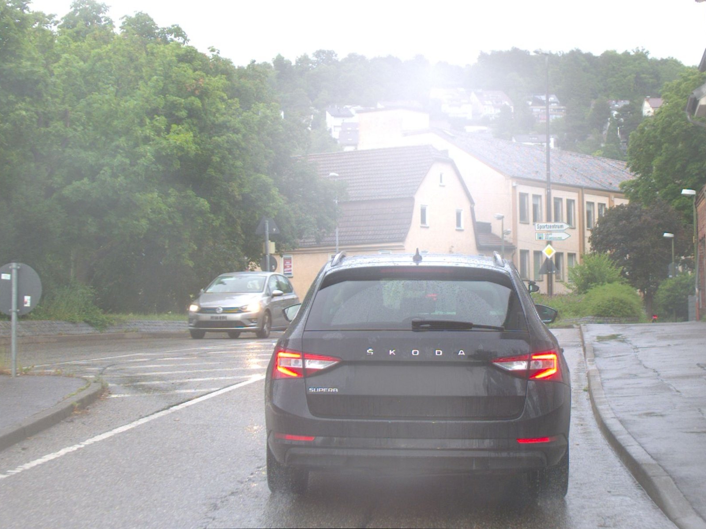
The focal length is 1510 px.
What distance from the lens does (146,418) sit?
13.1m

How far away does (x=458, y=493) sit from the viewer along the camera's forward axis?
7.72 m

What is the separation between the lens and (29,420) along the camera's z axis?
1175 cm

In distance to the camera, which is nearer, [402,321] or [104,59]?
[402,321]

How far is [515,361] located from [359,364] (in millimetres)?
812

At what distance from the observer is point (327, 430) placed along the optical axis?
7.79m

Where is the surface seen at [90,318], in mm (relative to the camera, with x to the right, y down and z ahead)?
(-5618, 1140, 32307)

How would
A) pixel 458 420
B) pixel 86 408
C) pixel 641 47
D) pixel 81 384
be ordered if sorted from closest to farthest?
pixel 458 420
pixel 86 408
pixel 81 384
pixel 641 47

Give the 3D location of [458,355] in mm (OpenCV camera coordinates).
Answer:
(538, 459, 7712)

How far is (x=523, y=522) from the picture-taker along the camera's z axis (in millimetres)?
7698

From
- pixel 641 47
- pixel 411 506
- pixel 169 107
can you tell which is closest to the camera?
pixel 411 506

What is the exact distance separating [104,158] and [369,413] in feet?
86.7

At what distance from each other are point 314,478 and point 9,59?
23121mm

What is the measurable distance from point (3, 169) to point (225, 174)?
1379 centimetres

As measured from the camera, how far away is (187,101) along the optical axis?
133 feet

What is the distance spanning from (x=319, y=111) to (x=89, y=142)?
30935 millimetres

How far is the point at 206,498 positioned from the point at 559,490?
2.21m

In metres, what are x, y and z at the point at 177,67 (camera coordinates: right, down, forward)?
(-4.74, -5.30, 40.79)

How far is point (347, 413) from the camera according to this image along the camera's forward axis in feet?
25.6

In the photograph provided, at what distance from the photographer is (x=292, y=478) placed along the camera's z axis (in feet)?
25.5

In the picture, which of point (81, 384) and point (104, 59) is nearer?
point (81, 384)

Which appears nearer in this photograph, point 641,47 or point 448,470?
point 448,470

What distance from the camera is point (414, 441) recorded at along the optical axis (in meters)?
7.74
